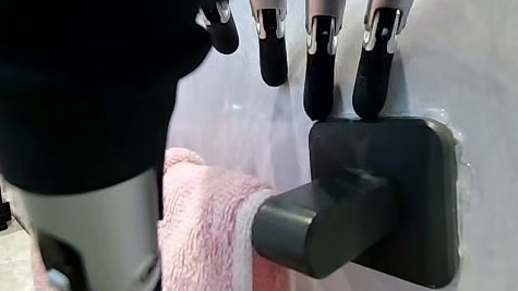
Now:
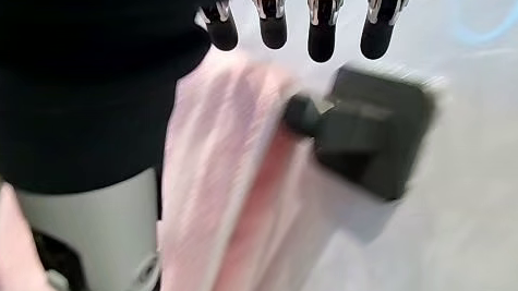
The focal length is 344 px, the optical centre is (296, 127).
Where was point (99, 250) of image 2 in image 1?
on the gripper
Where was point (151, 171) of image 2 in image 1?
on the gripper
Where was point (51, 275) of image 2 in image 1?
on the gripper
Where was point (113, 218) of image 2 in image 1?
on the gripper
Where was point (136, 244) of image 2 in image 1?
on the gripper
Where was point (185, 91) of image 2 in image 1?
hidden
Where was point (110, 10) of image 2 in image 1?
on the gripper
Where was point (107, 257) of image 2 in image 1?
on the gripper
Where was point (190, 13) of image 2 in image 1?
on the gripper
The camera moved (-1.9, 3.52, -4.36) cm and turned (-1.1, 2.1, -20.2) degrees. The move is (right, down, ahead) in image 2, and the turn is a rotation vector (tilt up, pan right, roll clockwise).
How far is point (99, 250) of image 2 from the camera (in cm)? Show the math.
In image 1: it moves with the camera, so can't triangulate
Depth ≈ 6.6 cm
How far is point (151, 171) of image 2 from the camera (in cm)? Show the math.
In image 1: it moves with the camera, so can't triangulate
Depth ≈ 6.9 cm
